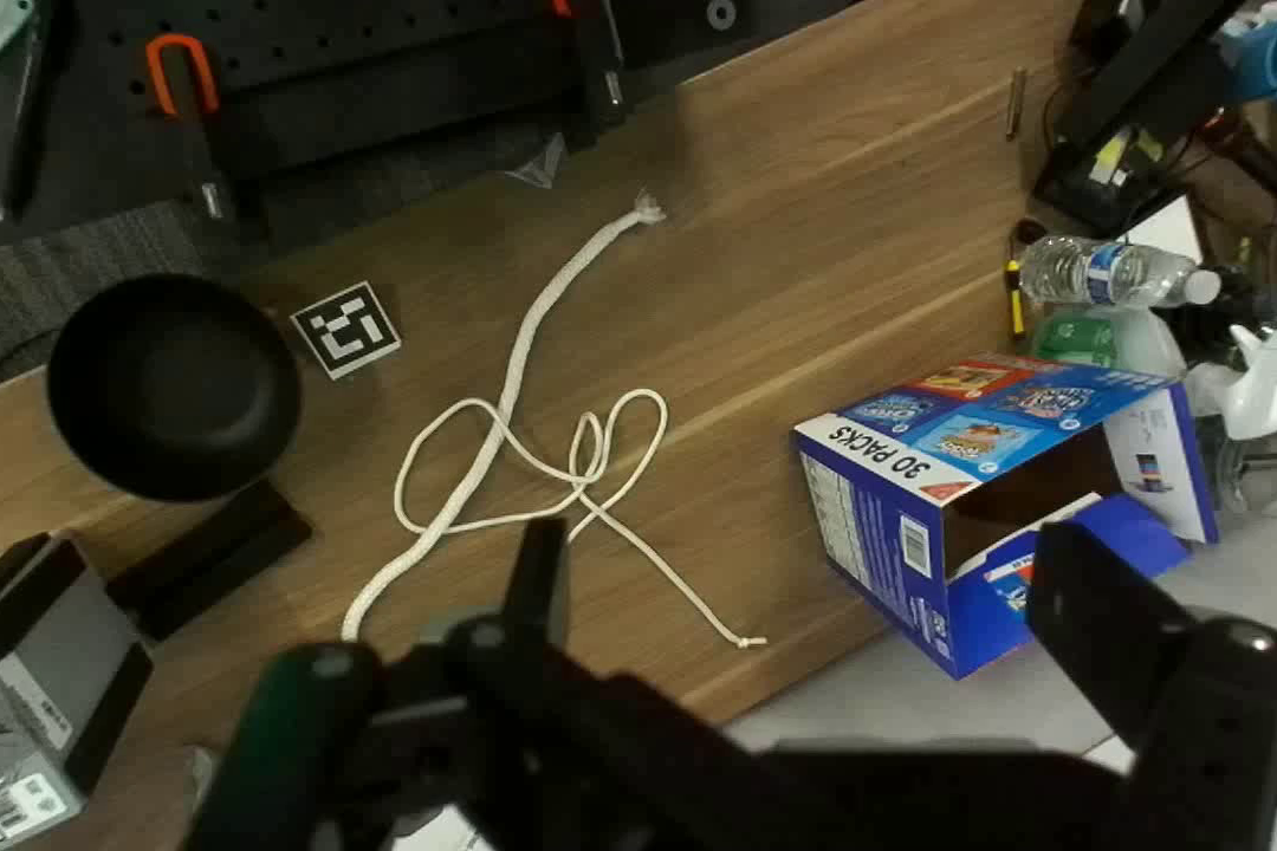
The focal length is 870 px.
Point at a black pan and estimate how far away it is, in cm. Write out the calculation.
Location: (172, 368)
Opposite edges: (173, 275), (173, 500)
Apparent span = 500 - 275 = 225 px
Physical span ≈ 17.6 cm
Depth = focal length × physical span / apparent span = 870 × 17.6 / 225 = 68.1 cm
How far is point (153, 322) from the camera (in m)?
0.684
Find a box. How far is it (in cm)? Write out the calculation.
Location: (992, 450)
Opposite edges: (837, 567), (1193, 432)
Apparent span = √((1193 - 837)² + (567 - 432)²) = 381 px
Physical span ≈ 33.2 cm
Depth = focal length × physical span / apparent span = 870 × 33.2 / 381 = 75.8 cm
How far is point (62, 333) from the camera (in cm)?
62.9
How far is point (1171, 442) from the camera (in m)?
0.732
